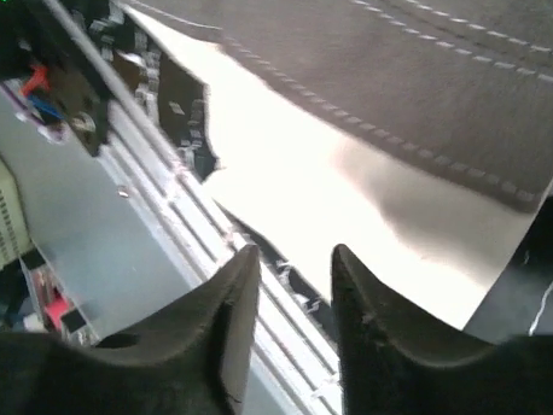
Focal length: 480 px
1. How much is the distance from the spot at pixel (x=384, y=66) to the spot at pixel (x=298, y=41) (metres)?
My estimate is 0.03 m.
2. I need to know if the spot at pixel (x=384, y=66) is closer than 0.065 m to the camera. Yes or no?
No.
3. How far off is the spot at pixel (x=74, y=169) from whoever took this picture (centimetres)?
That's 41 cm.
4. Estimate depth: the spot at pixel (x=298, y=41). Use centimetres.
Its depth is about 13 cm.
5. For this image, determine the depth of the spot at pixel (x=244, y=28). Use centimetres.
It's roughly 15 cm from the lens.
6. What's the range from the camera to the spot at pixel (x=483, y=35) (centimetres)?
Around 10 cm.
